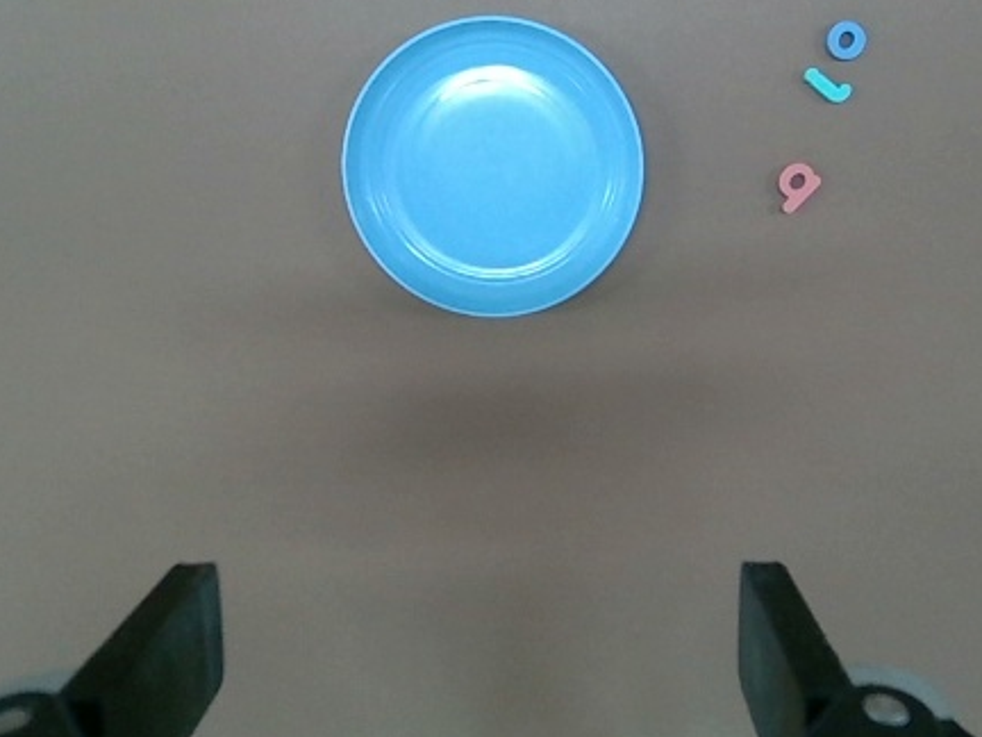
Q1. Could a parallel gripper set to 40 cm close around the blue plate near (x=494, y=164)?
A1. yes

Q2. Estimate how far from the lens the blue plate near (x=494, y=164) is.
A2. 60 cm

